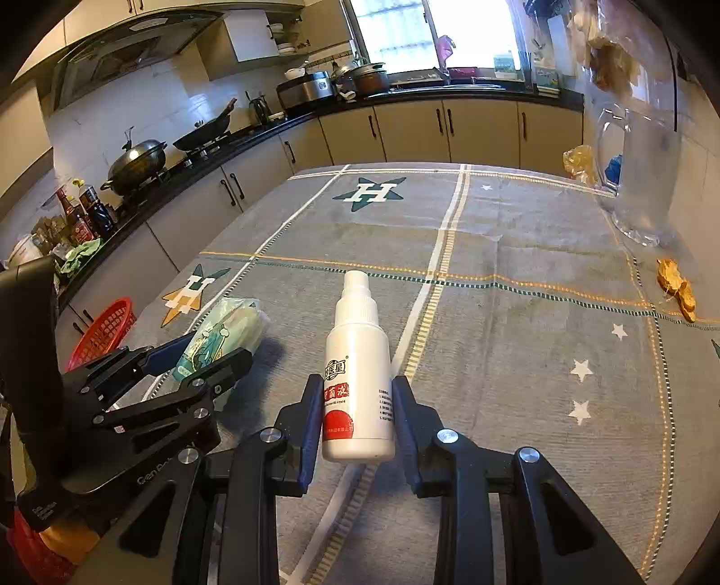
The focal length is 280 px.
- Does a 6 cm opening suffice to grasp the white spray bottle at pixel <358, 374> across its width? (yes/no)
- yes
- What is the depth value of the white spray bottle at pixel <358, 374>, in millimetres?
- 108 mm
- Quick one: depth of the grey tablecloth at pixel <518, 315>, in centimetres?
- 17.4 cm
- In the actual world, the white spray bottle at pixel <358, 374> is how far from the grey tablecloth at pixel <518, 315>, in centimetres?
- 13.5 cm
